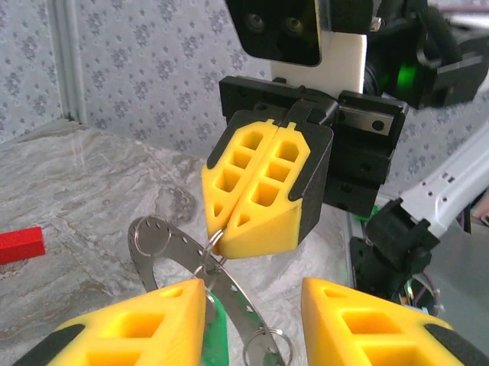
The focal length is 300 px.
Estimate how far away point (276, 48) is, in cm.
14.0
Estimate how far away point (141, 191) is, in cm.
57.3
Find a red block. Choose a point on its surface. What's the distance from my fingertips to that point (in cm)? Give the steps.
Where the fingertips would meet: at (252, 296), depth ≈ 9.3 cm
Red block: at (23, 244), depth ≈ 39.2 cm
Forward = object depth − fingertip depth = 39.2 − 9.3 = 29.9 cm
Right of the fingertips ≈ -29.9 cm
Down from the fingertips ≈ 4.6 cm
Total distance = √(forward² + right² + down²) = √(29.9² + (-29.9)² + 4.6²) = 42.5 cm
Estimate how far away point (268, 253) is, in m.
0.14
